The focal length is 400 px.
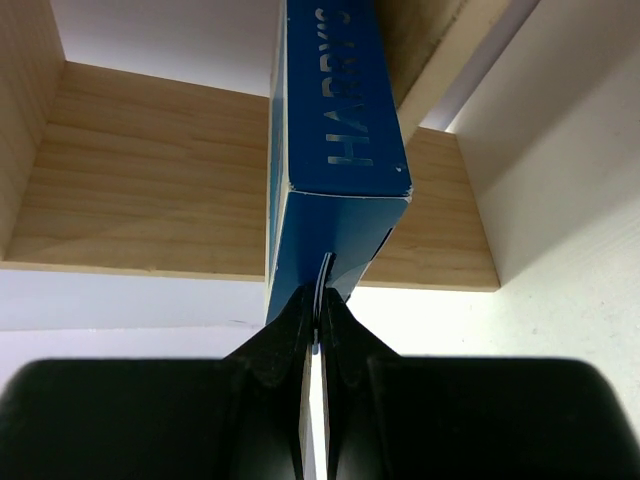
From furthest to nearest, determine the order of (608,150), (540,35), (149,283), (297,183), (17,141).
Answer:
(149,283) → (540,35) → (608,150) → (17,141) → (297,183)

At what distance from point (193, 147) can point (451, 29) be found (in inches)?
10.46

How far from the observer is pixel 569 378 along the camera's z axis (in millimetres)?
32

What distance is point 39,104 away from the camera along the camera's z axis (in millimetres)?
299

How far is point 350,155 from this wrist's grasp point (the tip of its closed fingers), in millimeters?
62

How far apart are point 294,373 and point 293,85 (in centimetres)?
8.2

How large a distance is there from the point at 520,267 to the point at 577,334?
0.077m

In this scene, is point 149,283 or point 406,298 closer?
point 406,298

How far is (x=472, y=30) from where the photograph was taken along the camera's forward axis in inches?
5.28

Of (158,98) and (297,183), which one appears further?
(158,98)

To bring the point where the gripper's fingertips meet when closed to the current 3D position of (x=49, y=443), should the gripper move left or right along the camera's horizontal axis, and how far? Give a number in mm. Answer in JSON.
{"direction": "left", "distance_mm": 18}

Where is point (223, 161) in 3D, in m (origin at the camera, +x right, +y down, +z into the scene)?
(-0.084, -0.069, 0.351)

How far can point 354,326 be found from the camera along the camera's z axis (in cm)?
9.9

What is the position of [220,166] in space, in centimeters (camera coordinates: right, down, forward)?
(-8.6, -6.4, 34.8)

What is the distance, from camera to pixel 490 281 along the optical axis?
0.384 m

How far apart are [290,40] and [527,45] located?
13.52 inches

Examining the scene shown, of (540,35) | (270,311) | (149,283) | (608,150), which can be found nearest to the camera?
(270,311)

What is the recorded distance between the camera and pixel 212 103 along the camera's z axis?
37.9cm

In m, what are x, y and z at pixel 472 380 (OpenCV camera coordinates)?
(0.013, 0.012, 0.032)

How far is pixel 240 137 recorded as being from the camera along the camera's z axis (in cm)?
37.1

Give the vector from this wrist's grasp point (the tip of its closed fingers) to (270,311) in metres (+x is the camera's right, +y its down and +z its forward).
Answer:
(-0.016, 0.011, 0.010)

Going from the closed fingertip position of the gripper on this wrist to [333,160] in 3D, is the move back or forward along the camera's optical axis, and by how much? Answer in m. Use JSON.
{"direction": "back", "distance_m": 0.047}

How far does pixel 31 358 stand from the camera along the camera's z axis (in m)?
0.834

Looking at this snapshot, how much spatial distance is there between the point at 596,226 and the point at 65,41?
475 millimetres

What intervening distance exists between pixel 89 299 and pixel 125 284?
9.9 centimetres

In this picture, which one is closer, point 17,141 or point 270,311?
point 270,311

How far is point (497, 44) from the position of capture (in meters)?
0.401
